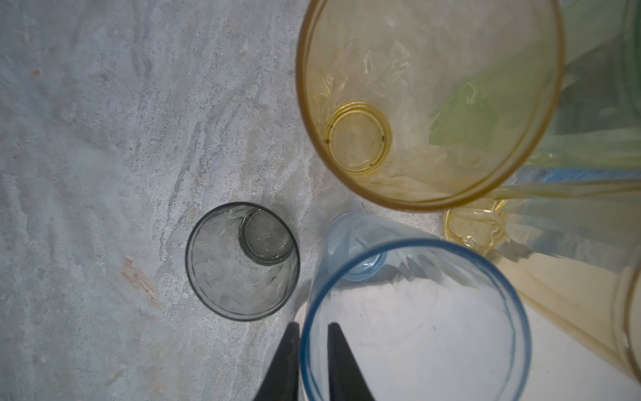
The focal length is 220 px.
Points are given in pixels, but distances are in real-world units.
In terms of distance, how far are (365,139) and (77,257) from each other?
0.307 meters

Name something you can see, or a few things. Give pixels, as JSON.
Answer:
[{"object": "blue tumbler", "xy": [433, 312]}]

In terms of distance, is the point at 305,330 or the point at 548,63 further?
the point at 305,330

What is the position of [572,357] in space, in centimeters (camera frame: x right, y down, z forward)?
(25.8, 14.4, 22.5)

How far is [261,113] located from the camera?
20.8 cm

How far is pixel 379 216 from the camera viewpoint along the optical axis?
0.215 m

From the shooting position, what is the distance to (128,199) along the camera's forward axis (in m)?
0.219

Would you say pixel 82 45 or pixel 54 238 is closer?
pixel 82 45

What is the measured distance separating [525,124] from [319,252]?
174mm

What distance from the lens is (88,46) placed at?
20.4 centimetres

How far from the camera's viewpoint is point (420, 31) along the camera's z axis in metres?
0.197

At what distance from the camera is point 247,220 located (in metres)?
0.216

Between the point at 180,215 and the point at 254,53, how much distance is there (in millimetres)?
158

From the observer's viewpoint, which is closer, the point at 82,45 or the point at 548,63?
the point at 548,63

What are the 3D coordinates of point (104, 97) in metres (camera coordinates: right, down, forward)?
(-0.197, -0.093, 0.209)

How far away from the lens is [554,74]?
0.069m

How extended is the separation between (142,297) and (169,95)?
7.49 inches

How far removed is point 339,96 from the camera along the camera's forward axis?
20.4cm
